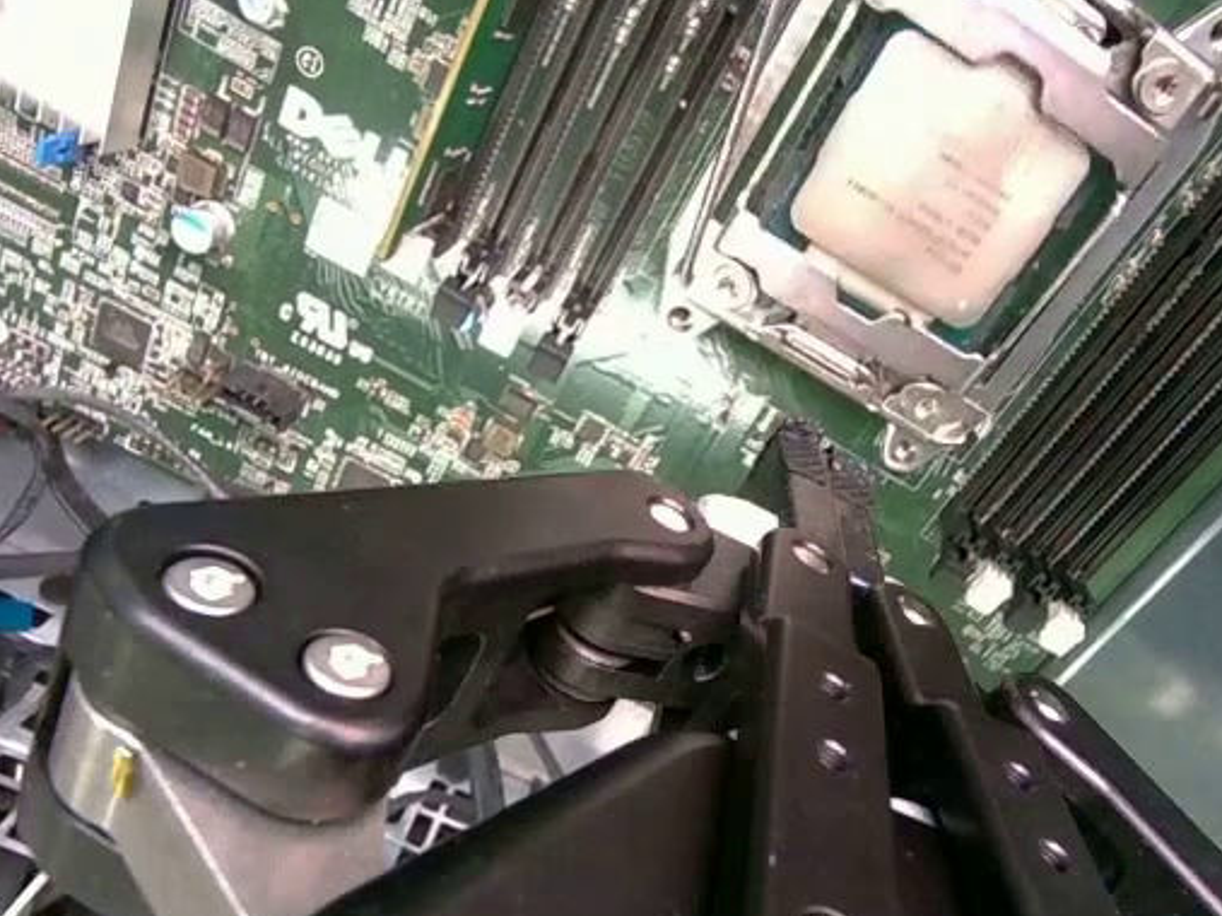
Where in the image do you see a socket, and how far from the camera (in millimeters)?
column 1112, row 85, 167 millimetres
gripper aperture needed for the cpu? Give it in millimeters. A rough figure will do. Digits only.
44
